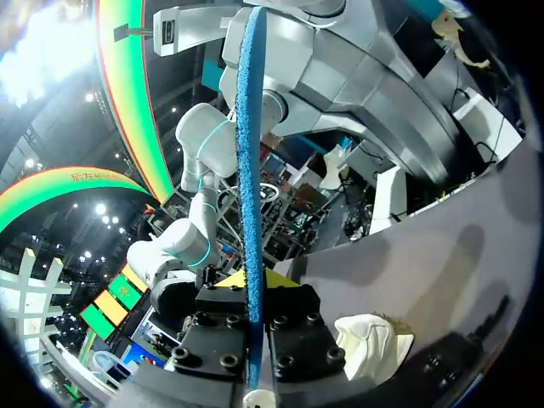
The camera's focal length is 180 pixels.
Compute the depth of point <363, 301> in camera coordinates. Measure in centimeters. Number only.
28.4
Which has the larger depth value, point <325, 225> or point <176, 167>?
point <176, 167>
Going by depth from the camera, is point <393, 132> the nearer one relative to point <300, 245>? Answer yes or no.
yes
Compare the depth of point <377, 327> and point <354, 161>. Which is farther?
point <354, 161>
